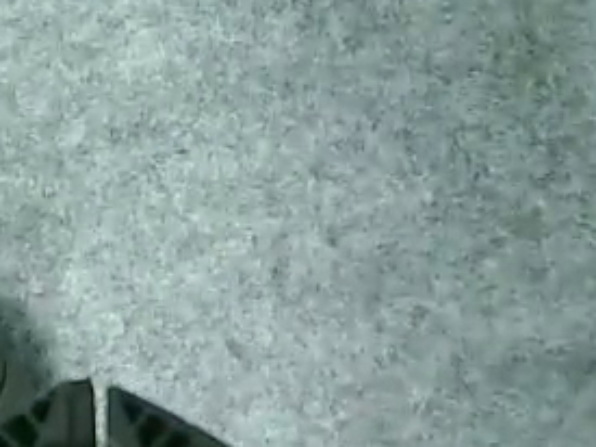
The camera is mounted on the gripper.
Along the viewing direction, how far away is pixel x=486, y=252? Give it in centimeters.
about 25.9 cm
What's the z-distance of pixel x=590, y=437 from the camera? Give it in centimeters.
about 26.5 cm
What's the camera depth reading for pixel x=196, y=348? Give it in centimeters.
about 25.5 cm
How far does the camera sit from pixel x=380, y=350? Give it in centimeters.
about 25.9 cm
